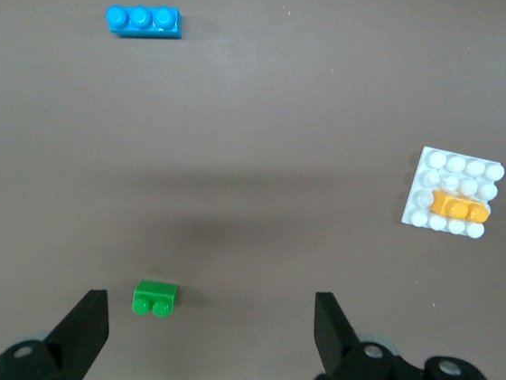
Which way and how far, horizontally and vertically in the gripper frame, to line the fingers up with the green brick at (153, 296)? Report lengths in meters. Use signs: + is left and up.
(0.12, -0.17)

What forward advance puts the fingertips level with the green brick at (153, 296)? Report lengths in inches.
14

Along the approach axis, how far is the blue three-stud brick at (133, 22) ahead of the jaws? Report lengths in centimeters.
32

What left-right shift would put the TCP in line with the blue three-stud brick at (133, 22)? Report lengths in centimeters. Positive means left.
13

